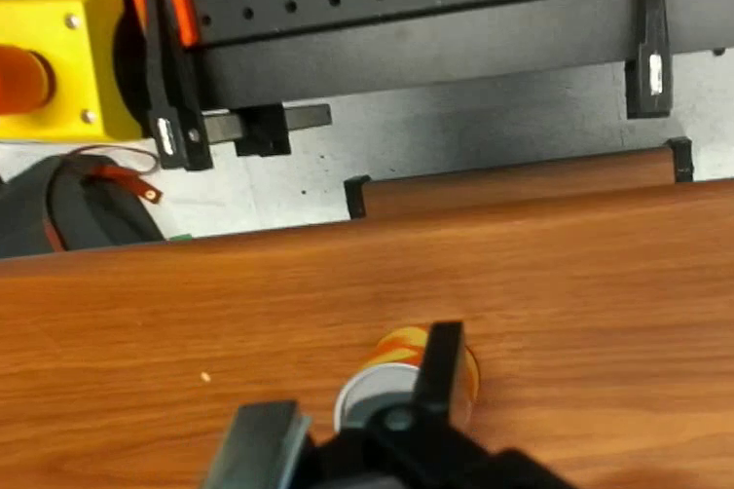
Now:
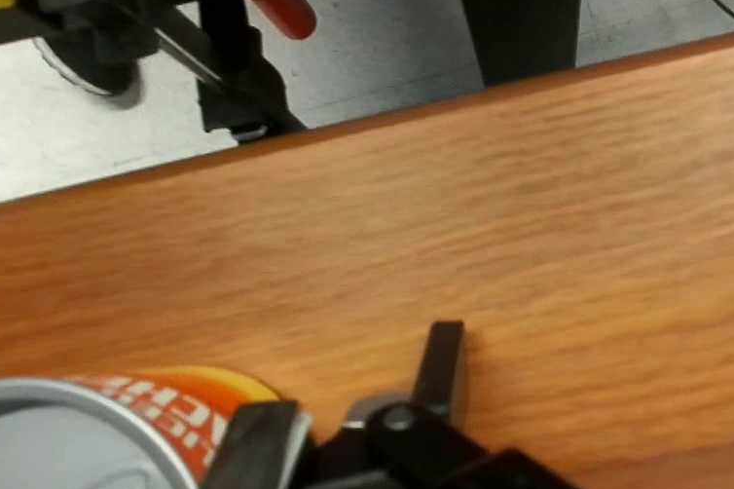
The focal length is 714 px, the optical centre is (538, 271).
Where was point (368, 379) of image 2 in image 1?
[312, 343]
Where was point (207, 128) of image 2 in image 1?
[240, 154]
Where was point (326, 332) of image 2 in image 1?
[295, 323]
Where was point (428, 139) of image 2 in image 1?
[336, 250]
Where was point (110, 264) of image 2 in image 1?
[205, 286]
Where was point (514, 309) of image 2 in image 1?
[371, 323]
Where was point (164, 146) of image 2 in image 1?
out of view
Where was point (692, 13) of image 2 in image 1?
out of view
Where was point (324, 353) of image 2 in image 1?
[294, 331]
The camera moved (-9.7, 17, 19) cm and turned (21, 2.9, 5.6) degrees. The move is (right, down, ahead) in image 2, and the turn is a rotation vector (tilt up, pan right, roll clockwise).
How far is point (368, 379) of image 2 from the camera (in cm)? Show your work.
Match in image 1: (312, 343)
Lens distortion: small
Corrected for the turn = (312, 343) rotated by (-21, -2.9, -5.6) degrees = (264, 663)
Parallax in y = 663 - 379 = 284 px
Pixels from centre = 663 - 271 = 392 px
Depth = (focal length × move down - pixels from centre × move ahead) / parallax = (714 × 17 - 392 × 19) / 284 = (12138 - 7448) / 284 = 4690 / 284 = 16.5 cm
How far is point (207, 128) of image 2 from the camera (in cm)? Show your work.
Match in image 1: (240, 154)
Lens distortion: small
Corrected for the turn = (240, 154) rotated by (-21, -2.9, -5.6) degrees = (194, 452)
Parallax in y = 452 - 128 = 324 px
Pixels from centre = 452 - 271 = 181 px
Depth = (focal length × move down - pixels from centre × move ahead) / parallax = (714 × 17 - 181 × 19) / 324 = (12138 - 3439) / 324 = 8699 / 324 = 26.8 cm
